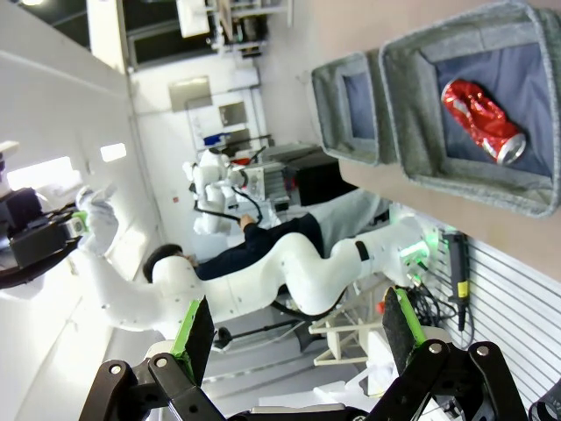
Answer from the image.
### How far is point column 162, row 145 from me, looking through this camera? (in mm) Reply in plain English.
The depth of point column 162, row 145 is 5717 millimeters.

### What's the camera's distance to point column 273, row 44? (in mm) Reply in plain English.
The estimated depth of point column 273, row 44 from the camera is 4295 millimeters.

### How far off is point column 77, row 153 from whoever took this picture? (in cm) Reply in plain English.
Point column 77, row 153 appears at a camera distance of 292.3 centimeters.

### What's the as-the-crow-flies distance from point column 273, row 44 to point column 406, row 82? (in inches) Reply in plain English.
A string stretched from point column 273, row 44 to point column 406, row 82 would measure 177.7 inches.

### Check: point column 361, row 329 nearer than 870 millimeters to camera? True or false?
false

